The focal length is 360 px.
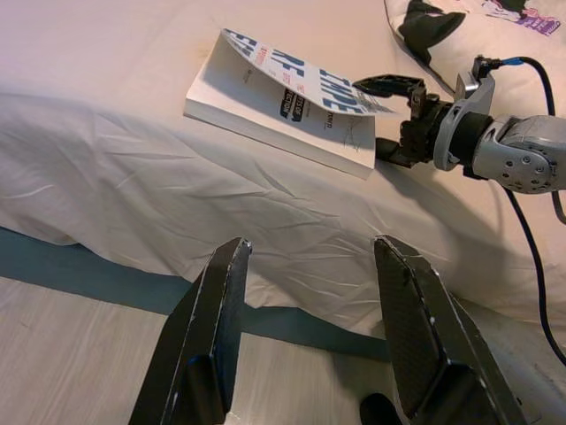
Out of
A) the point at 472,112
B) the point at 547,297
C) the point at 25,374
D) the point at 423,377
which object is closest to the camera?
the point at 423,377

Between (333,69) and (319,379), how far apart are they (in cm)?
53.6

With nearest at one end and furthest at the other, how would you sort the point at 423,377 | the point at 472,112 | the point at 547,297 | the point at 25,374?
1. the point at 423,377
2. the point at 472,112
3. the point at 547,297
4. the point at 25,374

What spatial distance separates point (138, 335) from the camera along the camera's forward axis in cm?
63.0

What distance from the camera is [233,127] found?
1.092ft

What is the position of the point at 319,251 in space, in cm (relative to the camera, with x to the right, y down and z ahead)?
(3.3, 4.2, 38.3)

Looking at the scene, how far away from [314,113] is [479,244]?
0.211m

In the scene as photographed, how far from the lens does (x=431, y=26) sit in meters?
0.563

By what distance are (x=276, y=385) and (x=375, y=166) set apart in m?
0.466

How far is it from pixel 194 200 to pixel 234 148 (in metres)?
0.066

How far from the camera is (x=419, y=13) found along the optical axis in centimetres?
60.6

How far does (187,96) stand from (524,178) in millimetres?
292

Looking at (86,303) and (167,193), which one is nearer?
(167,193)

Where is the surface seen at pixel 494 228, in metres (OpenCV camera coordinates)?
(0.209, 0.018, 0.368)

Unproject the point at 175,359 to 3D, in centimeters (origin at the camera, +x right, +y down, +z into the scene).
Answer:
(-2.1, 2.7, 6.7)

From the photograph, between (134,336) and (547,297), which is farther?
(134,336)

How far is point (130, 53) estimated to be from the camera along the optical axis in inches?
14.42

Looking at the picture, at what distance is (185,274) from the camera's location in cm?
43.4

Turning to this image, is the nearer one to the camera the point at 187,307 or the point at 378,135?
the point at 187,307

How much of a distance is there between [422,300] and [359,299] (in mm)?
374

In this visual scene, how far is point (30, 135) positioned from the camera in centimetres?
32.1

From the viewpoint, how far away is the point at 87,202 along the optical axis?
1.189ft

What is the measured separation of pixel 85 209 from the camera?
370 millimetres
